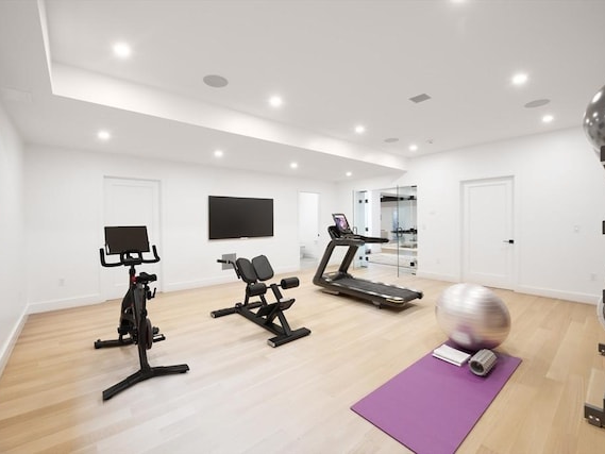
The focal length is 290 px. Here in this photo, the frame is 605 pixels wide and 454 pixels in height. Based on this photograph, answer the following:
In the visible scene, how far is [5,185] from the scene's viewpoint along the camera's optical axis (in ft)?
9.85

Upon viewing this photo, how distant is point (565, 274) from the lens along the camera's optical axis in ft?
16.2

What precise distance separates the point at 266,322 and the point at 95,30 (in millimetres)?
3282

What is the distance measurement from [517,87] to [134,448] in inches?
193

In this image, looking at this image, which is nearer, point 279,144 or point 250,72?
point 250,72

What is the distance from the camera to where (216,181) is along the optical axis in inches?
244

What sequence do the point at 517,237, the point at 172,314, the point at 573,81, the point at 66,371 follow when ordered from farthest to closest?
the point at 517,237 → the point at 172,314 → the point at 573,81 → the point at 66,371

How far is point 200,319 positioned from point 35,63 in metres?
3.17

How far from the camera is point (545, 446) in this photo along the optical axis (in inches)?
70.0

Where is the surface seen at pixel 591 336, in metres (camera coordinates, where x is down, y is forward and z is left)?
(1.27, 3.40, -3.34)

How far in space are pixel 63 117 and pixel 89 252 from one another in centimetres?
234

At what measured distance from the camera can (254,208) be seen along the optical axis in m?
6.79

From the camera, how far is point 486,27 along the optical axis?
7.75 feet

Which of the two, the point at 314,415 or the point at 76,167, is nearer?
the point at 314,415

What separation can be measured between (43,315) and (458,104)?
660 centimetres

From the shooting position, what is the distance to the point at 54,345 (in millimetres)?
3128

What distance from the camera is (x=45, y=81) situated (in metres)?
2.50

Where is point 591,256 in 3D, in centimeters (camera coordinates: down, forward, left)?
(48, 471, -463)

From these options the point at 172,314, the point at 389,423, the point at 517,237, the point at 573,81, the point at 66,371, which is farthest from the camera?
the point at 517,237

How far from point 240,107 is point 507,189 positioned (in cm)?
514

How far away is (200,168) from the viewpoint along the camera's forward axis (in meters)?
5.94

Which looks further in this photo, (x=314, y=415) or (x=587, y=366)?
(x=587, y=366)

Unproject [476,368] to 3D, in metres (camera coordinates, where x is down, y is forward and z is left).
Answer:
(1.24, 2.55, -1.52)
